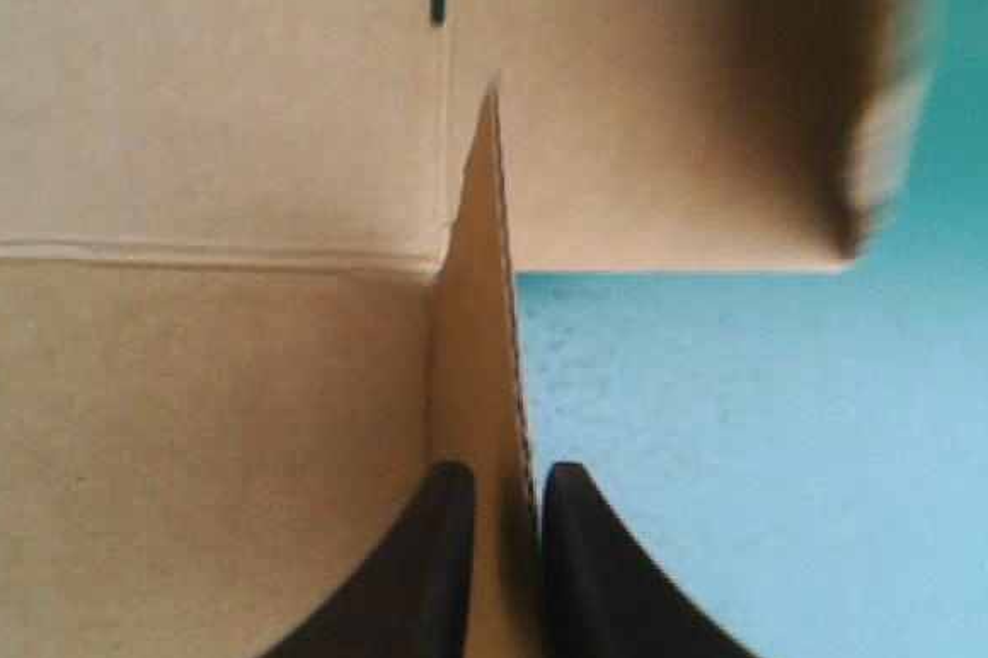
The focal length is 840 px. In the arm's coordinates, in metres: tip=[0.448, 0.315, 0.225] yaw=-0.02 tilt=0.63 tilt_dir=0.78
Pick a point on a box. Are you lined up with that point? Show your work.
Box: at (195, 408)
Spot straight below the gripper: (297, 444)
Offset right in the picture: about -0.026 m
Offset up in the picture: about 0.010 m
Picture right, in the arm's axes = (cos(yaw), sin(yaw)) = (cos(-0.02), sin(-0.02)) = (1.000, -0.020)
Picture up, in the arm's axes = (-sin(yaw), cos(yaw)) = (0.020, 1.000)
Move = offset right * picture right + offset up * picture up = -0.026 * (1.000, -0.020) + 0.010 * (0.020, 1.000) = (-0.026, 0.011) m
New position = tip + move = (0.448, 0.315) + (-0.026, 0.011) = (0.422, 0.326) m
Distance to move = sqrt((-0.026)^2 + 0.011^2) = 0.028 m
Lined up (within 0.02 m)? 0.028 >= 0.02, so no
